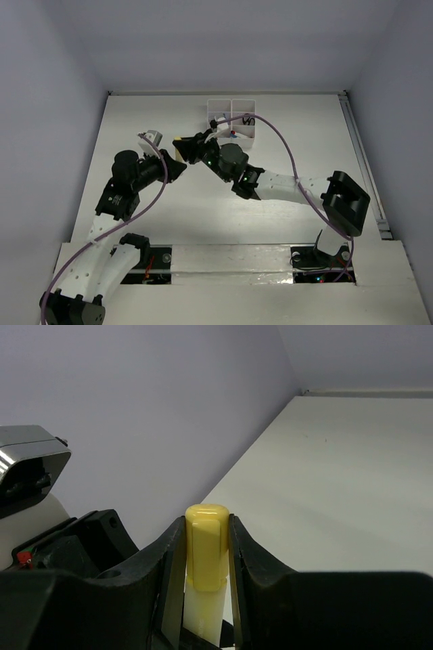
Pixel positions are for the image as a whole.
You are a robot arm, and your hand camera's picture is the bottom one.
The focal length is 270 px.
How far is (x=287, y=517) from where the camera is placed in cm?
47.3

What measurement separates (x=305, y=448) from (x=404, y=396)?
21.1 centimetres

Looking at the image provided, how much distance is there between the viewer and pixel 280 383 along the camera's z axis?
67.9cm

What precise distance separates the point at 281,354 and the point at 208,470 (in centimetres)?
34.0

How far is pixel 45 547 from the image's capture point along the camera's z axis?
128 millimetres

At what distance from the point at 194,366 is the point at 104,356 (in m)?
0.17

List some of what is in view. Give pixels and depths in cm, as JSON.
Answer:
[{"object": "yellow cap", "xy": [208, 549], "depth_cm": 14.0}]

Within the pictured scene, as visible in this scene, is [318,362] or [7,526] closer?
[7,526]

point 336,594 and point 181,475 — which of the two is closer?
point 336,594

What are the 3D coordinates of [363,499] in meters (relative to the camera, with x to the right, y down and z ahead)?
(0.230, 0.016, 0.419)

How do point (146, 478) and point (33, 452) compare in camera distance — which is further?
point (146, 478)

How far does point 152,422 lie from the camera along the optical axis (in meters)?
0.54

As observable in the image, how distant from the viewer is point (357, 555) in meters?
0.37

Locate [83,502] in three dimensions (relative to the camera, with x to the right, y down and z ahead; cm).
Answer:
(-26.2, 2.6, 51.8)

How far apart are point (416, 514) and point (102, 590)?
433 mm

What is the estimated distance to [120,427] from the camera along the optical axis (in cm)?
51.2

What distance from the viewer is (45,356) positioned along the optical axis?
41.9cm

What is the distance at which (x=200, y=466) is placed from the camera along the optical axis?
0.63 meters
